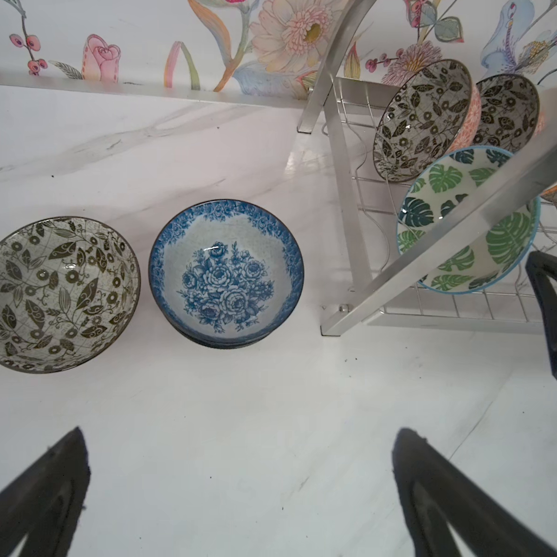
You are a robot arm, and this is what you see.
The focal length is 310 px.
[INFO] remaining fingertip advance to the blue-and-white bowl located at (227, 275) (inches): 8
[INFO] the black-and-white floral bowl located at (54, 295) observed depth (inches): 11
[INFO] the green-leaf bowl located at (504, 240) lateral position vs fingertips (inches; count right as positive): +8
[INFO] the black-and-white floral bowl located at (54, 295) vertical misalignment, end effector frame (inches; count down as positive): +2
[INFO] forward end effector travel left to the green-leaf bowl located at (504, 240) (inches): 7
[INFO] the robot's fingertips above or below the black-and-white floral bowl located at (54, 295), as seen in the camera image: below
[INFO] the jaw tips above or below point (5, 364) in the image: below
